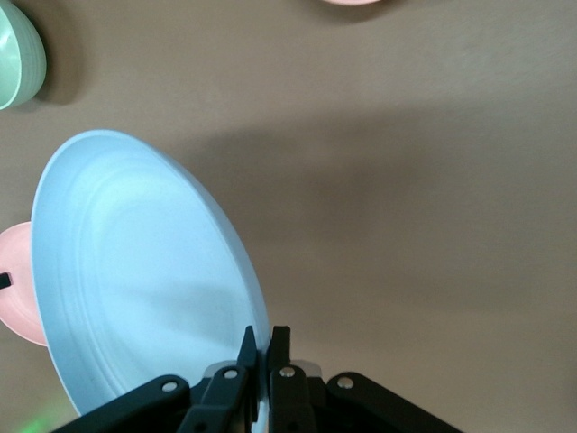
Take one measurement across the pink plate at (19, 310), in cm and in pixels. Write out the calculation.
Actual size ≈ 16.8 cm
Edges: (9, 228), (24, 338)
Size in the image = √((24 - 9)² + (338 - 228)²) = 111 px
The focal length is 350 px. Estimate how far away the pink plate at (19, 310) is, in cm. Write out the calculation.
Depth = focal length × actual size / size in the image = 350 × 16.8 / 111 = 53.0 cm
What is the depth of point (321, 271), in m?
0.406
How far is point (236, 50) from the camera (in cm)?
35.9
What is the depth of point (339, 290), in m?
0.405
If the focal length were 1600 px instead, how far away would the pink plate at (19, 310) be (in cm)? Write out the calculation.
Depth = focal length × actual size / size in the image = 1600 × 16.8 / 111 = 242.2 cm
